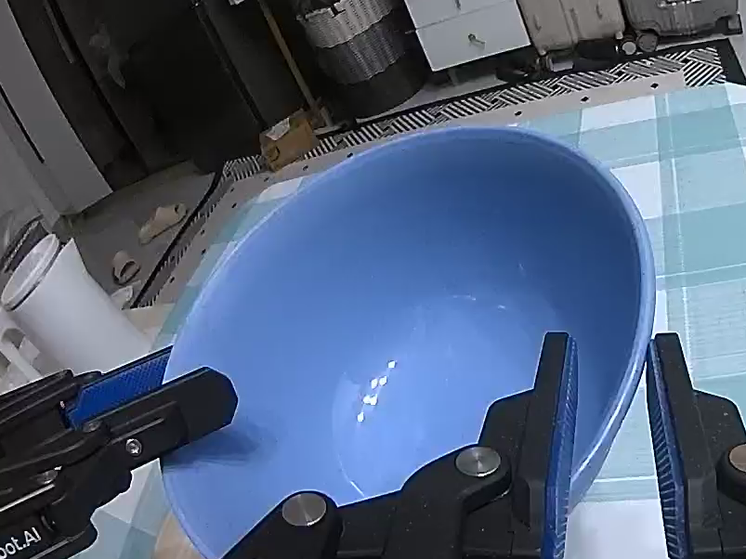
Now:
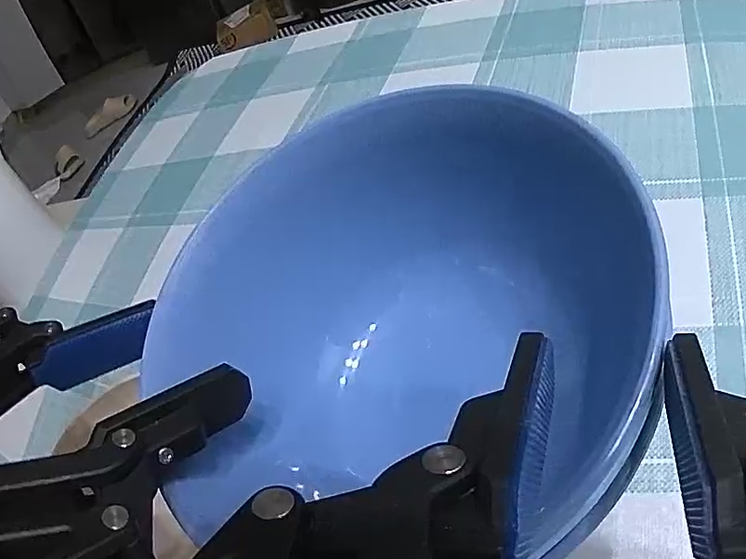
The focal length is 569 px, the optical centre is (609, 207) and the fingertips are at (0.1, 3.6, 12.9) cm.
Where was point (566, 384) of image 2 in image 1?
[584, 394]
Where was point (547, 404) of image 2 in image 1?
[573, 406]
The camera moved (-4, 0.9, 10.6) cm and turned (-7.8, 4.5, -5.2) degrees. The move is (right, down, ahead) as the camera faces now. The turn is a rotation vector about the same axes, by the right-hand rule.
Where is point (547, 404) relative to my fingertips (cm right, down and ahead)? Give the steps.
In image 1: (573, 406)
Lens distortion: too large to triangulate
Depth ~ 11.6 cm
Right of the camera ~ -1.3 cm
Down from the camera ~ 4.2 cm
Offset = (right, down, depth) - fingertips = (-1.3, 4.2, 11.6) - (0.1, 3.6, 12.9) = (-1.4, 0.6, -1.3) cm
If I closed now, would that point be between the fingertips? yes
